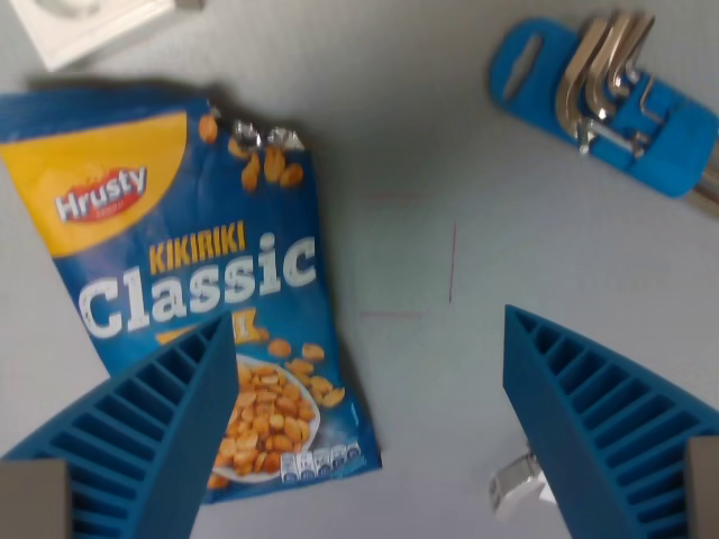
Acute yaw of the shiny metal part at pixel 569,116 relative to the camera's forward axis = 14 deg
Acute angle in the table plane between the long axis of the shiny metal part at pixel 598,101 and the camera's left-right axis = 83 deg
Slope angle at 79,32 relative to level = 1 deg
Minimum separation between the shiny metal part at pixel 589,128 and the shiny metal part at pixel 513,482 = 0.182 m
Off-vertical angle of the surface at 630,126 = 72 deg
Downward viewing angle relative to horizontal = 70 deg
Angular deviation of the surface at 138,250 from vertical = 84 deg
